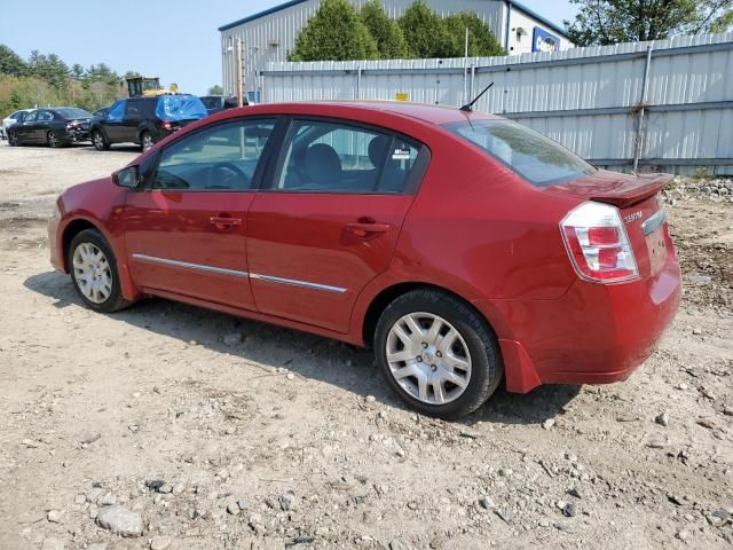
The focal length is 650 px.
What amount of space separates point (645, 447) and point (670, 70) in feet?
35.1

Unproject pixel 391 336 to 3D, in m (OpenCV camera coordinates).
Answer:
(0.13, 0.33, 3.52)

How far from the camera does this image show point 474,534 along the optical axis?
8.56 feet

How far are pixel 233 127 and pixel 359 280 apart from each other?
1.50m

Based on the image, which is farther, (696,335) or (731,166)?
(731,166)

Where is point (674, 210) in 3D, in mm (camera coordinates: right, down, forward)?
(4355, -917, 9242)

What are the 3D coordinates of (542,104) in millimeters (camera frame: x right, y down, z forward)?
(3662, -3543, 13594)

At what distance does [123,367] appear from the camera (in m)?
4.21

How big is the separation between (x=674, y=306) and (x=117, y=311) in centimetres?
399

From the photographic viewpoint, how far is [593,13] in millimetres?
22531

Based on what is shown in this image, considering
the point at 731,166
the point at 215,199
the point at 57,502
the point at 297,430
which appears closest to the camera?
the point at 57,502

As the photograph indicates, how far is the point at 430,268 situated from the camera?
3.28m

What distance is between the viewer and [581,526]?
104 inches

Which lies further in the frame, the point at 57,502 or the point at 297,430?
the point at 297,430

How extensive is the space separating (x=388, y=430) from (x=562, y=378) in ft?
3.02

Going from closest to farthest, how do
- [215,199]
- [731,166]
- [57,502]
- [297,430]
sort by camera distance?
[57,502] → [297,430] → [215,199] → [731,166]

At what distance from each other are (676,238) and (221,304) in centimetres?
547

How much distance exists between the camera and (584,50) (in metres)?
12.9

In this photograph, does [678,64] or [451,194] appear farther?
[678,64]

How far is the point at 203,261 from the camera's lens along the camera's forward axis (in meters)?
4.29

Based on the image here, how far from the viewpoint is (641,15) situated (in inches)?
835

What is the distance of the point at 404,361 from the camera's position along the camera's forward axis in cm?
351

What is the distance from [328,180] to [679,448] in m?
2.32
